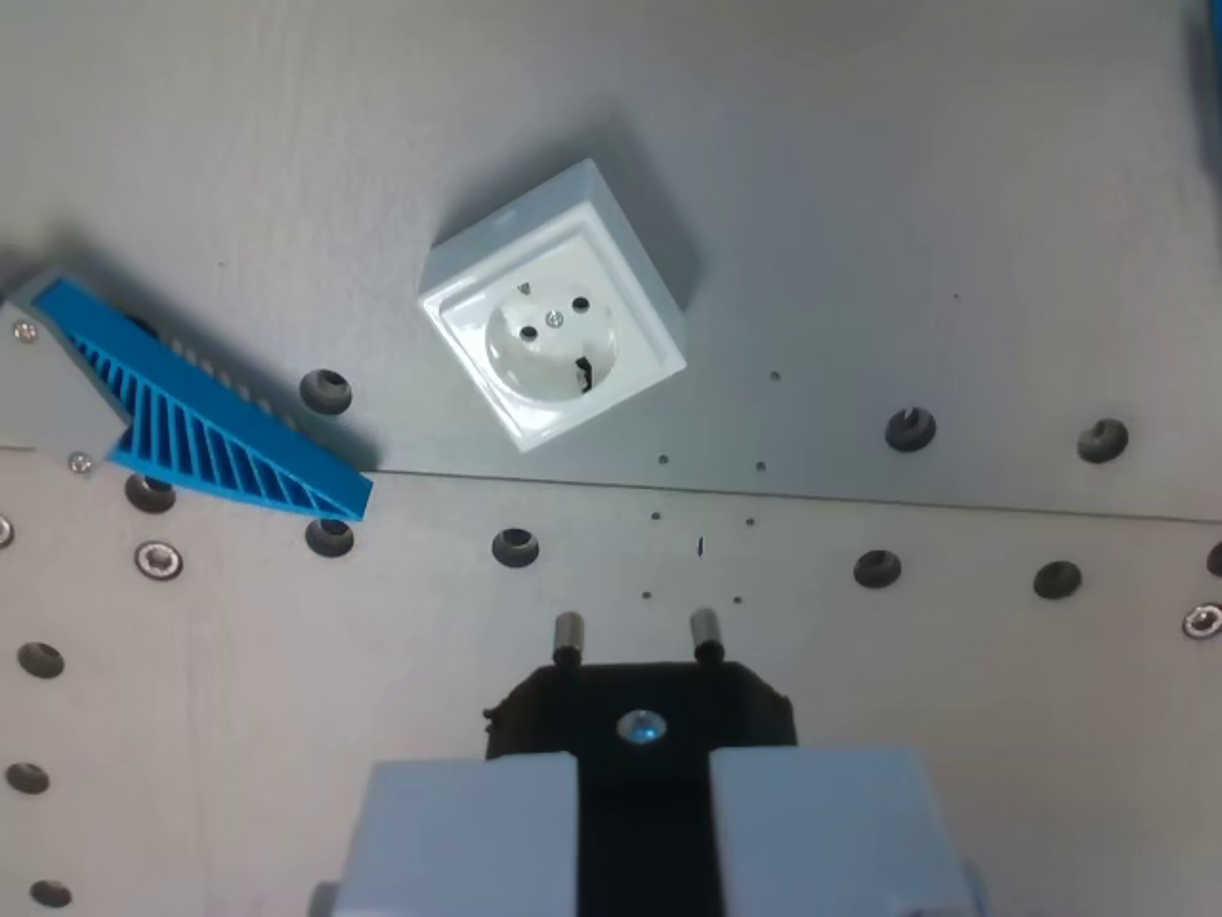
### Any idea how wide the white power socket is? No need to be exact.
Approx. 0.07 meters

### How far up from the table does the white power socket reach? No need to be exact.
Approx. 0.05 meters

